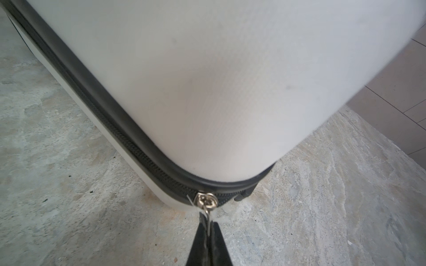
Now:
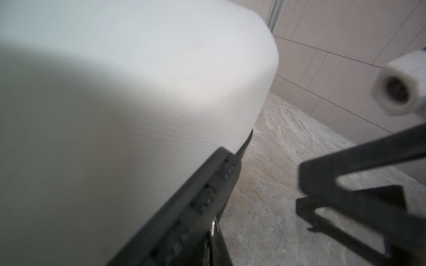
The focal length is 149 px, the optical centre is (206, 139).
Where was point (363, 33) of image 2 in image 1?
out of view
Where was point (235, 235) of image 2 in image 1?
[262, 189]
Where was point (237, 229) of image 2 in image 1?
[262, 184]
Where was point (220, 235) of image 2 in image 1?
on the gripper
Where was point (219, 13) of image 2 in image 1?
out of view
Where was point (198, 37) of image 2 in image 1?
out of view
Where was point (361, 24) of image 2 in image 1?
out of view
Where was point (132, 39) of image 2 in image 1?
out of view
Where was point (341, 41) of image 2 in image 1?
out of view
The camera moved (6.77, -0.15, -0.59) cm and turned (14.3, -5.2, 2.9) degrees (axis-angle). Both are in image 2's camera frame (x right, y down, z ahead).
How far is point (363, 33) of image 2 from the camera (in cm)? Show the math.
In image 1: out of view, so can't triangulate
Estimated depth ≈ 44.1 cm
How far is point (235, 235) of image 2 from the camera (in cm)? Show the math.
In image 1: (262, 189)
Lens distortion: small, but non-square pixels can throw off triangulation
Estimated depth ≈ 19.5 cm
